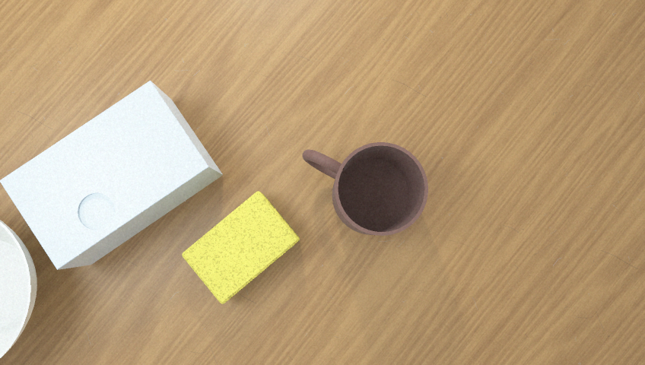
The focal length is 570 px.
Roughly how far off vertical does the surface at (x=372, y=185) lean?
90°
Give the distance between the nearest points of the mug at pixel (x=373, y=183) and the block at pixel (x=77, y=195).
82 mm
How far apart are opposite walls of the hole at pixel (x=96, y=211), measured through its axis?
32 mm
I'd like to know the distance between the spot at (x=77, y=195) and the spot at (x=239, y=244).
147 mm
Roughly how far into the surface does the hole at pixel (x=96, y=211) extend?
3 mm
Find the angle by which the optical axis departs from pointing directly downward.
5°
